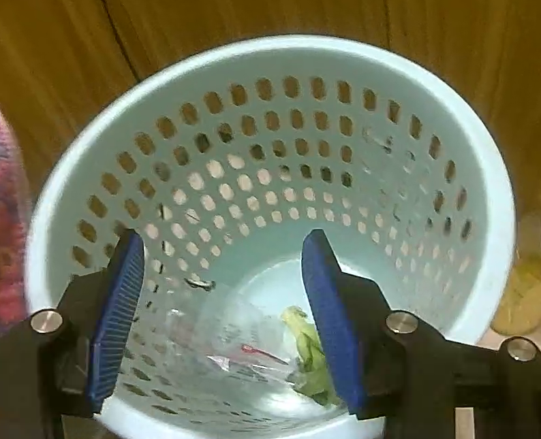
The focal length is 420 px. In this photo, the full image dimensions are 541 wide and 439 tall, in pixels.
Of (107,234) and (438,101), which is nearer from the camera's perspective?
(438,101)

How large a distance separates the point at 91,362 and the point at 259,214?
13.62 inches

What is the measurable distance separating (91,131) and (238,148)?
0.13 meters

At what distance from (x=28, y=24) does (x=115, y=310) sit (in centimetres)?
71.8

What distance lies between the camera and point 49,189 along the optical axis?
0.806 ft

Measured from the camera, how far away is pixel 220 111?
0.32 metres

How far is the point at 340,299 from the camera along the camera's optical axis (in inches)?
3.69

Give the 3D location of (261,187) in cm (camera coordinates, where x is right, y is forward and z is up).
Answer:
(-0.9, 39.0, 3.0)

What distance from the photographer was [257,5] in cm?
62.4

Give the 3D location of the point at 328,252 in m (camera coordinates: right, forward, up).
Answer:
(0.016, 0.112, -0.009)

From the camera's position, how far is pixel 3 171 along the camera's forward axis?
0.24 m

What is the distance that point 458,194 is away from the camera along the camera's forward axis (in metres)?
0.23

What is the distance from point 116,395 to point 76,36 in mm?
721

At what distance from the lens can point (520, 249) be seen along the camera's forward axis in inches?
25.46

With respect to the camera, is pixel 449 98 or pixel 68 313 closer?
pixel 68 313

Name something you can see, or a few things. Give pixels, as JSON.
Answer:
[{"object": "clear plastic wrapper", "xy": [219, 335]}]

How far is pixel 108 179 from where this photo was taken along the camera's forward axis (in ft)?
0.93

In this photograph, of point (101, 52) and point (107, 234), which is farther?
point (101, 52)
